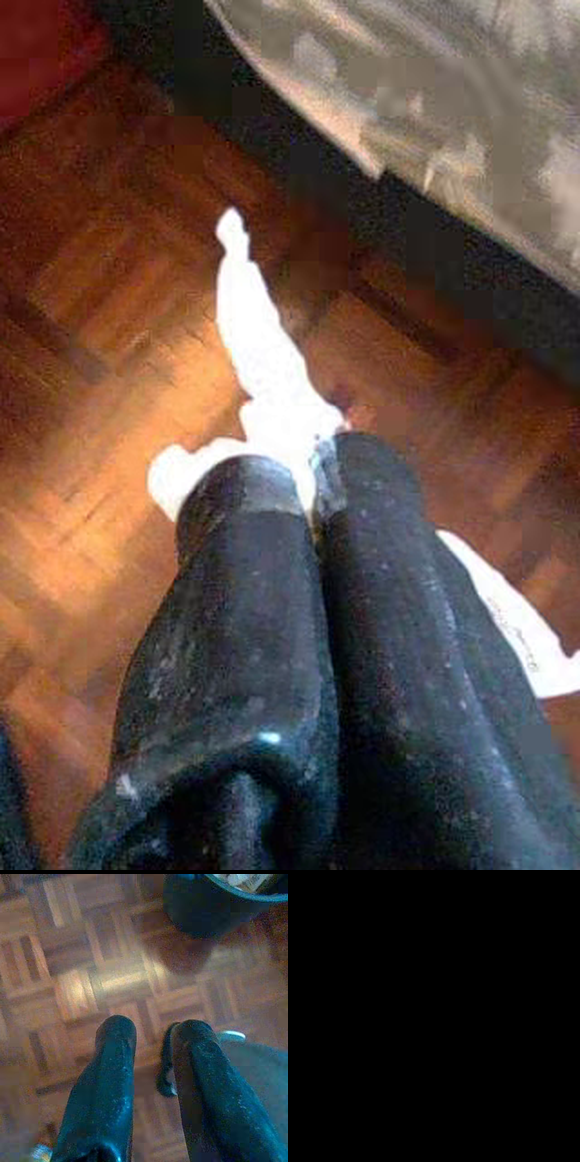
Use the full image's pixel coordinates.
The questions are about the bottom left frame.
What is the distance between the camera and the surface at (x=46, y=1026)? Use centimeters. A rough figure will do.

62 centimeters.

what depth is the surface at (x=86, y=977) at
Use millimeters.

624 millimeters.

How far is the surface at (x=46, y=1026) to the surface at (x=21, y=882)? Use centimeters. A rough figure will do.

38 centimeters.

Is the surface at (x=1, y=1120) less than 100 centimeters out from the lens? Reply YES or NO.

YES.

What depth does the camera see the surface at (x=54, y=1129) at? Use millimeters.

623 millimeters.

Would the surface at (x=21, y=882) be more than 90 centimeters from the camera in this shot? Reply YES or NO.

NO.

